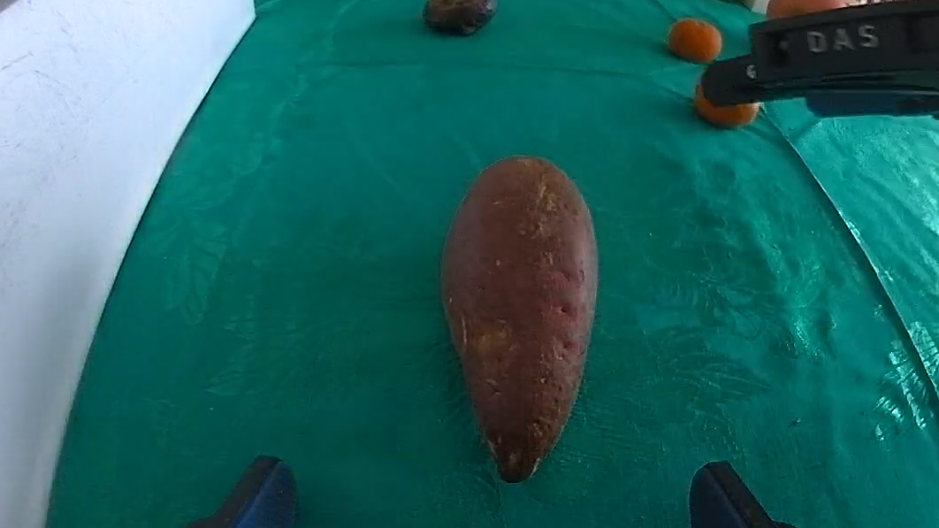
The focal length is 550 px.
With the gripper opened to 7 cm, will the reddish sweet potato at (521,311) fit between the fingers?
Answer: yep
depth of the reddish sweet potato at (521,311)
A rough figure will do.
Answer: ~0.11 m
